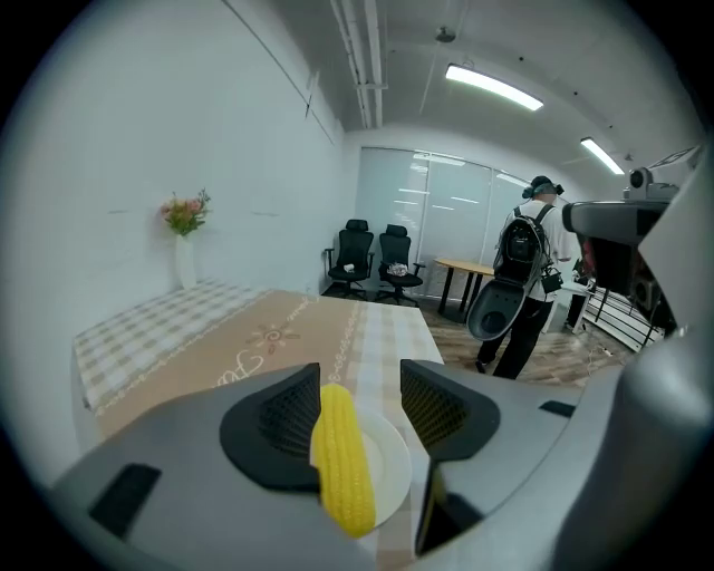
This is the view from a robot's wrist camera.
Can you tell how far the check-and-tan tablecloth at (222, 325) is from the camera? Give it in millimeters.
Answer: Around 338 millimeters.
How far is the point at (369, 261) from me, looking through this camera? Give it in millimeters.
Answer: Its depth is about 2179 millimeters.
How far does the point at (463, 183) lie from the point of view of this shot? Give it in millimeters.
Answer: 2056 millimeters from the camera.
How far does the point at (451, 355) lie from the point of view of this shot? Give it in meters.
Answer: I'd estimate 1.369 meters.
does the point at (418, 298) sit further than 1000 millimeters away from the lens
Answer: yep
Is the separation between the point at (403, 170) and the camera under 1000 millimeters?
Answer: nope
